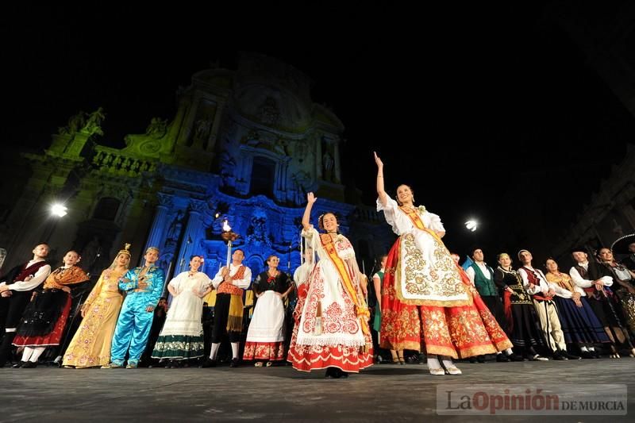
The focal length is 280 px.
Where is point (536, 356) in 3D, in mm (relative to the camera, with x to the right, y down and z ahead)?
(3390, 2252, 4293)

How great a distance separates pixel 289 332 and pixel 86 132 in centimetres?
1352

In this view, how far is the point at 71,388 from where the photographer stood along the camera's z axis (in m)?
1.70

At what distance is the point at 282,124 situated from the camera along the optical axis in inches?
727

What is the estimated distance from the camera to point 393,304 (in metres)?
2.73

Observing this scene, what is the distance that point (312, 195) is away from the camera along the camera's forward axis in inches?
128

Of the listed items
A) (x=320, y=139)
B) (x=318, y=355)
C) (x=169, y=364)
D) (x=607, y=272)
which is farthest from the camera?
(x=320, y=139)

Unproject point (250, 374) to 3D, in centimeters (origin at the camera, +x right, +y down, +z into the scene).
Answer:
(-65, 159, 269)

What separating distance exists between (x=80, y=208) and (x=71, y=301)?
9.09 m

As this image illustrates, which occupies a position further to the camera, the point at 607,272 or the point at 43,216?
the point at 43,216

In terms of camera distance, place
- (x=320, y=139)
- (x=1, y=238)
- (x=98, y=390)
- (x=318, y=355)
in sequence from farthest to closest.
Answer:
(x=320, y=139)
(x=1, y=238)
(x=318, y=355)
(x=98, y=390)

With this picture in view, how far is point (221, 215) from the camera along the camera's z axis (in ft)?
43.4

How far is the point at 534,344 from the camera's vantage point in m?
4.32

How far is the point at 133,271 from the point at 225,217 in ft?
28.9

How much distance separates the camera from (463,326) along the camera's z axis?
2480 millimetres

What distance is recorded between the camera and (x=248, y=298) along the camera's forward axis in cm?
566

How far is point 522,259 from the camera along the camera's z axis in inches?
188

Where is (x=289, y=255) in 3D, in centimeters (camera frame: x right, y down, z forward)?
(-139, 219, 1362)

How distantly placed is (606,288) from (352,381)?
5957 mm

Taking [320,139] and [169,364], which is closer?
[169,364]

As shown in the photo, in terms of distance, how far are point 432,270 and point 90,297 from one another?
5079mm

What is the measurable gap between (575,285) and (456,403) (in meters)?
5.61
